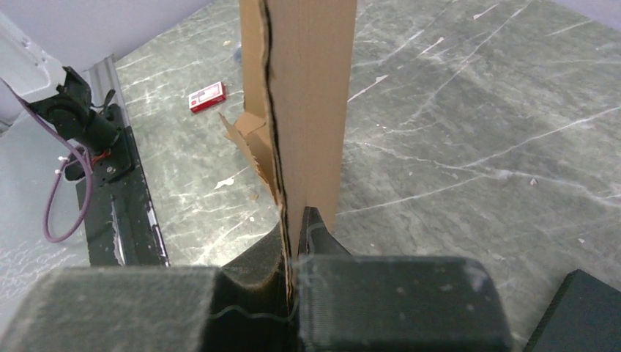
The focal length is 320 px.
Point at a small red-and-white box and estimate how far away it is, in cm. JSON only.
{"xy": [210, 95], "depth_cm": 58.2}
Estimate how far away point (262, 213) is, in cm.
44.9
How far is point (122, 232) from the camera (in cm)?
49.7
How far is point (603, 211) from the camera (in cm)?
33.8
